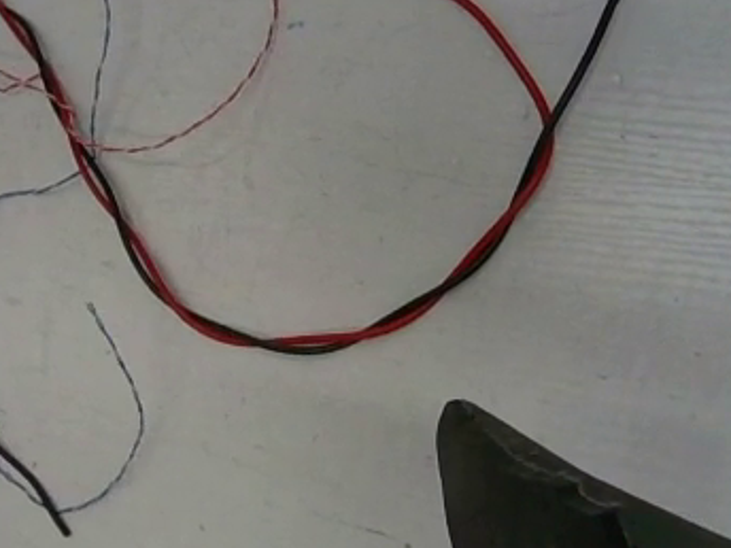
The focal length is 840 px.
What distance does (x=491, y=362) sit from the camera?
296 mm

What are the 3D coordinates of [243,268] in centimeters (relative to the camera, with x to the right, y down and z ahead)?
(-5.0, -0.2, 33.2)

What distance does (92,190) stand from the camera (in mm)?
357

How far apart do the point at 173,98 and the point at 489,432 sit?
258 mm

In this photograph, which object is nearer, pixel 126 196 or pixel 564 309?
pixel 564 309

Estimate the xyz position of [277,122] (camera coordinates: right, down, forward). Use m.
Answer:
(-0.035, -0.059, 0.327)

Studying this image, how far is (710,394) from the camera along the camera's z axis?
0.271m

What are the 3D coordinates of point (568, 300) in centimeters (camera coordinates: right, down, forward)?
(6.6, 0.9, 28.7)

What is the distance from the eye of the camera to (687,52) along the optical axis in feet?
0.903

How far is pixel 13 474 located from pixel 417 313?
217 mm

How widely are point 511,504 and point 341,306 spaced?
20.5cm

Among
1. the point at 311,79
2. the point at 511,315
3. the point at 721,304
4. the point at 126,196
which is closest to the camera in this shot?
the point at 721,304

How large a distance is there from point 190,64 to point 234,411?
14.4 cm

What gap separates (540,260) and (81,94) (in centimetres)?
21.3

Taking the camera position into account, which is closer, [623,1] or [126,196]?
[623,1]

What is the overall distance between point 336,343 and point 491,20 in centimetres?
12.6

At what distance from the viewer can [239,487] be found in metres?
0.333

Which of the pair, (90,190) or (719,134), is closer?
(719,134)

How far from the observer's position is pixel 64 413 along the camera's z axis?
0.367m

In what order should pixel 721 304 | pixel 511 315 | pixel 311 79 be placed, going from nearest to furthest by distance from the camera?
pixel 721 304
pixel 511 315
pixel 311 79

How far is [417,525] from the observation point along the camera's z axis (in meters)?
0.305

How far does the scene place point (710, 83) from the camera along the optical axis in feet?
0.894

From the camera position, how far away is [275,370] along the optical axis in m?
0.327
